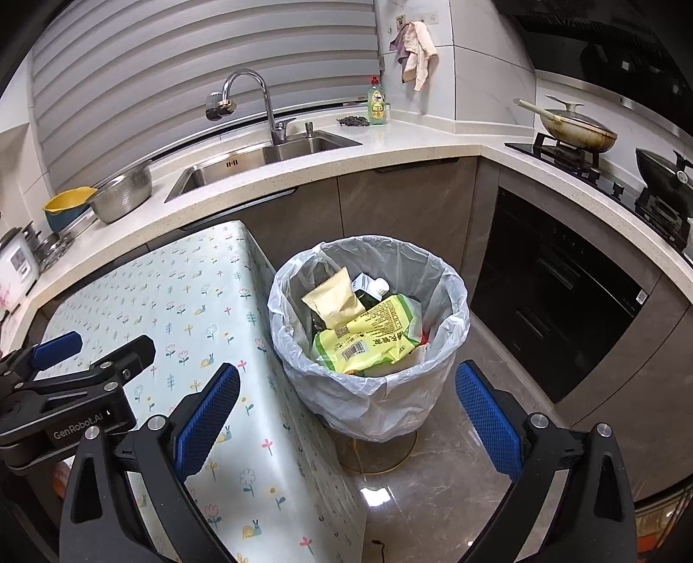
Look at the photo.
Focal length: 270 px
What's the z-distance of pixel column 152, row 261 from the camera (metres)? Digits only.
0.477
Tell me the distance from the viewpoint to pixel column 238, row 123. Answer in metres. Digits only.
0.907
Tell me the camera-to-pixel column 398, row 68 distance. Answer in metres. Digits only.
0.863
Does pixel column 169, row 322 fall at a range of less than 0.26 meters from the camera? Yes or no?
no
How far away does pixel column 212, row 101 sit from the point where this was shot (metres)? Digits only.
0.597
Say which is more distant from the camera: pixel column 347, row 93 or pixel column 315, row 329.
pixel column 347, row 93
